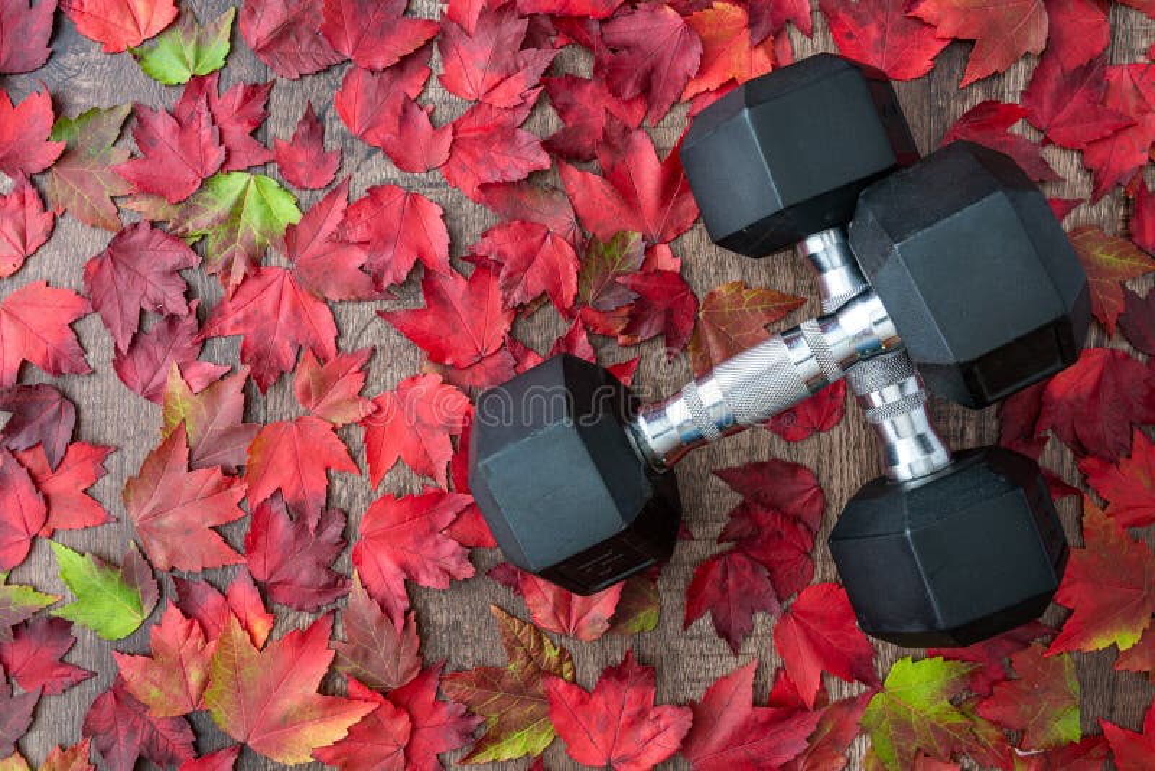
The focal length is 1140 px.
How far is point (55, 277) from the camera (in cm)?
64.2
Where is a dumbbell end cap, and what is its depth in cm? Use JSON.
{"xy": [568, 477], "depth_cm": 51.1}
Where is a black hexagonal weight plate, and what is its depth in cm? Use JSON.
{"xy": [972, 272], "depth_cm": 45.4}
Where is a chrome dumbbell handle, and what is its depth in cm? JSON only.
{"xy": [764, 380], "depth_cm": 50.0}
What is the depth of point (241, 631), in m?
0.615
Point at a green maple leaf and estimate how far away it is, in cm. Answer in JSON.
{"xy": [230, 220], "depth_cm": 62.8}
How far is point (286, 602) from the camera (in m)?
0.627
